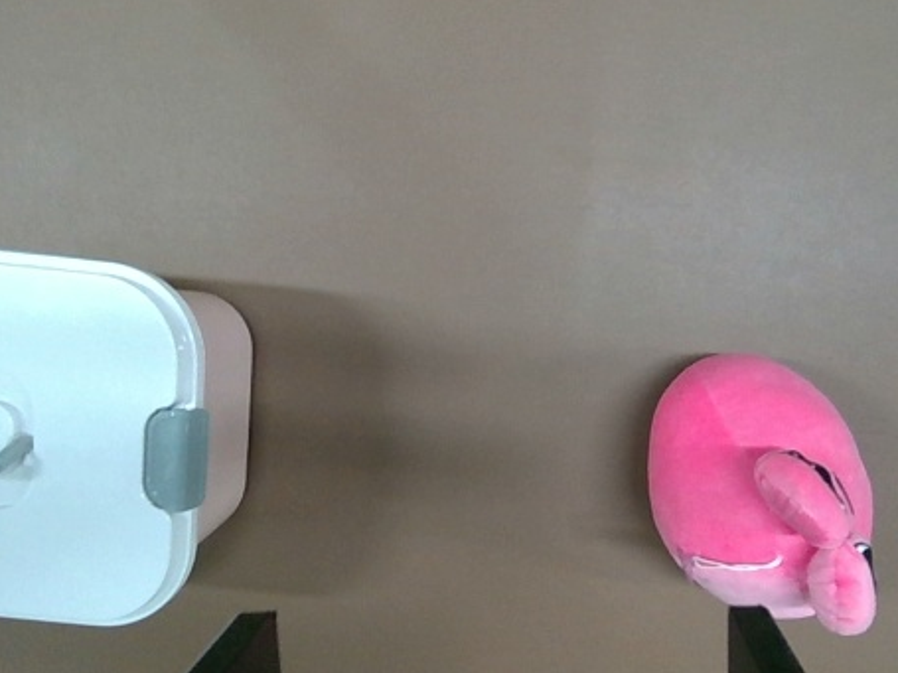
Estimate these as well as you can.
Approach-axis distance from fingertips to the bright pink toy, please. It's 27.1cm.
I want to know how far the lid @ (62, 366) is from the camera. Estimated at 47.1cm.
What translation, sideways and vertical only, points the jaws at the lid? Approximately 29.3cm left and 1.1cm up.
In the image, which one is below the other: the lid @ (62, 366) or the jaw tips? In the image, the jaw tips are below the lid @ (62, 366).
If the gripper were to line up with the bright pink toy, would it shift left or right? The bright pink toy? right.
